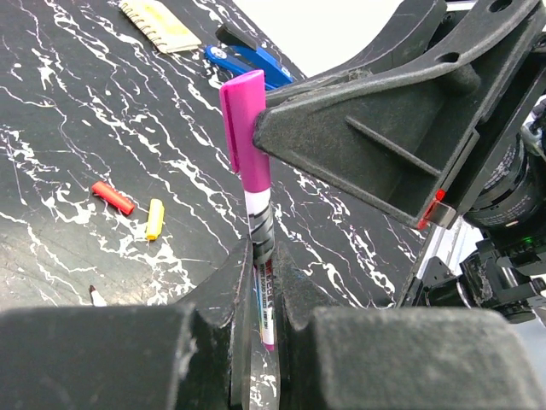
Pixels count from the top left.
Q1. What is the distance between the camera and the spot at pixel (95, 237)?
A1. 30.3 cm

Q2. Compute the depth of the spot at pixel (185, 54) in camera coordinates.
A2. 51.7 cm

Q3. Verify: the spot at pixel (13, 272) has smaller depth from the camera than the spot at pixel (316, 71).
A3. Yes

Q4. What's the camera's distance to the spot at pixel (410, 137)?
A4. 14.0 cm

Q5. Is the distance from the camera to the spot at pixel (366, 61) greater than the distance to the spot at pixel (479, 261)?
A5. No

